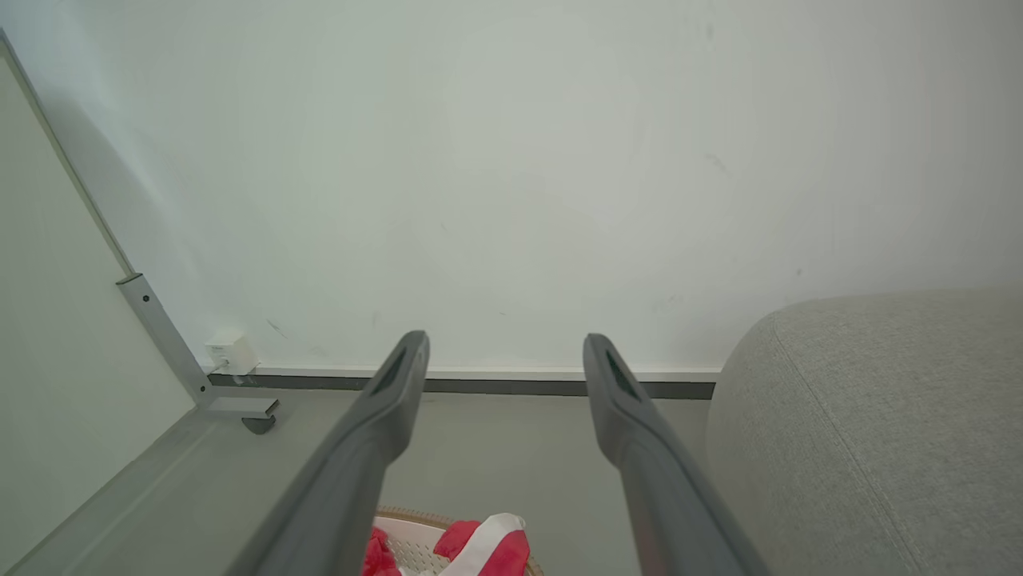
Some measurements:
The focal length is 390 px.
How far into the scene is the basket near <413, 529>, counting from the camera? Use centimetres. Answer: 46.6 centimetres
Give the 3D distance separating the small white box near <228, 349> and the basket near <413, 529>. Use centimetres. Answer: 71.6 centimetres
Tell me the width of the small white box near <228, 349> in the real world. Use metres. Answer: 0.098 metres
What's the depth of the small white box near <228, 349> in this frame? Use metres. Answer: 0.897 metres
